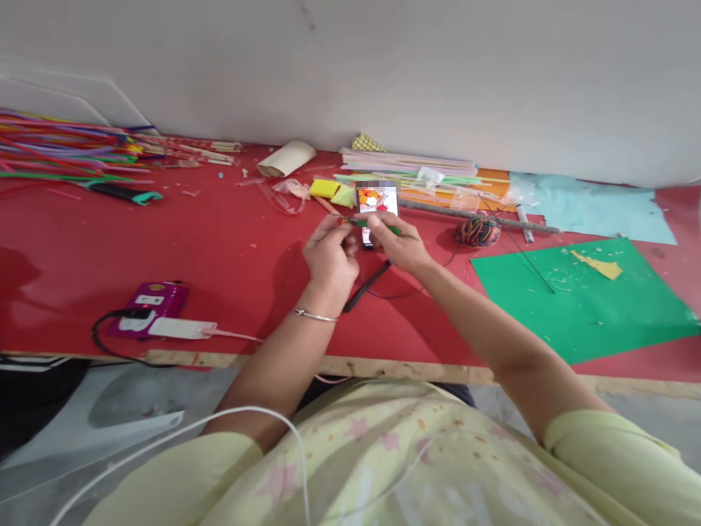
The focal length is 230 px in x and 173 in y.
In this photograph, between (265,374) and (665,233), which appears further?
(665,233)

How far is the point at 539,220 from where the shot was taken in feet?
1.48

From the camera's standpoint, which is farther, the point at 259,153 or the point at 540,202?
the point at 259,153

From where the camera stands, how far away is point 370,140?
19.34 inches

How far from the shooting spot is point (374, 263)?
0.41 metres

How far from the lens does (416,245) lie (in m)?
0.31

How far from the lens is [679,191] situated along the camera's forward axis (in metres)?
0.45

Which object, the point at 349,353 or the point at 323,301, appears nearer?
the point at 323,301

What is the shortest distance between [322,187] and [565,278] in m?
0.54

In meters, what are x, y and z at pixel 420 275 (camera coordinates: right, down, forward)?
(0.102, 0.024, 0.313)

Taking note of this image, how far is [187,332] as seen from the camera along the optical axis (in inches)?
12.86

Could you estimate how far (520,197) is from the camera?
46.3 centimetres

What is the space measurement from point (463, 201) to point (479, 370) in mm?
429

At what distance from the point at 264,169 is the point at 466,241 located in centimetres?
44.8

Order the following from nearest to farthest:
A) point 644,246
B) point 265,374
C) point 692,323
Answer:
point 265,374
point 692,323
point 644,246

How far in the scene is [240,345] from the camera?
1.211 feet

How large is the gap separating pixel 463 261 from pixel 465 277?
0.04 metres

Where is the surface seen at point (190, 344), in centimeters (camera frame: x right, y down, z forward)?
(-23.1, 16.0, 37.4)

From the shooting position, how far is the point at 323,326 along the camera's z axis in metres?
0.30

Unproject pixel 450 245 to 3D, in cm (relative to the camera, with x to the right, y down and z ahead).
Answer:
(20.0, -4.7, 43.2)

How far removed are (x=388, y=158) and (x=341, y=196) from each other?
15.9 centimetres

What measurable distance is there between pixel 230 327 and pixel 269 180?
0.38 metres

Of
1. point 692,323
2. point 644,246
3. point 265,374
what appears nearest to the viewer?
point 265,374
